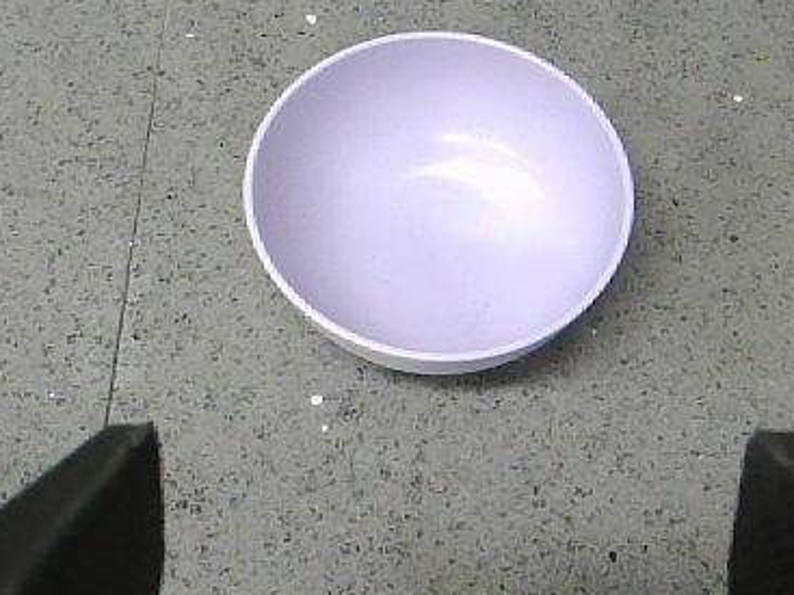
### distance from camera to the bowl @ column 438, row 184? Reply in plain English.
Along the camera's viewing axis, the bowl @ column 438, row 184 is 41.5 cm out.

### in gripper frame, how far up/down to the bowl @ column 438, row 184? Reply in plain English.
The up/down offset of the bowl @ column 438, row 184 from the tool axis, in the end effector's frame, is 5.9 cm down.

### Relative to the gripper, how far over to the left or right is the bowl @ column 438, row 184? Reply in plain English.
The TCP must translate sideways to align with the bowl @ column 438, row 184, by 0.4 cm left.

